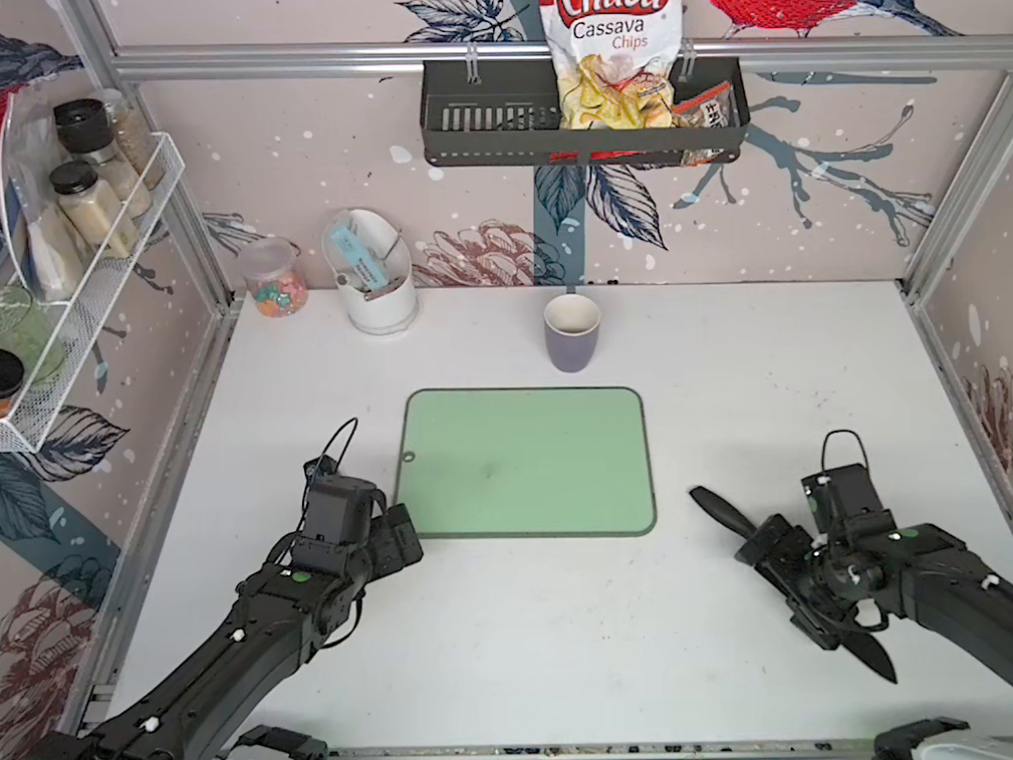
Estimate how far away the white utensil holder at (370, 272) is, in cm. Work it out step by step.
Edge pixels: (363, 209), (378, 335)
Real size: about 19.7 cm
Size in the image = sqrt((378 - 363)^2 + (335 - 209)^2) = 127 px
Focal length: about 730 px
Depth = focal length * real size / size in the image = 730 * 19.7 / 127 = 113.2 cm
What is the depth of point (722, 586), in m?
0.890
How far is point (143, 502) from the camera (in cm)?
103.6
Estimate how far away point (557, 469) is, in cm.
99.5
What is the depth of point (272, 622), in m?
0.570
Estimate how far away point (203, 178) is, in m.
1.103
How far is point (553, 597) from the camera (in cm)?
88.6
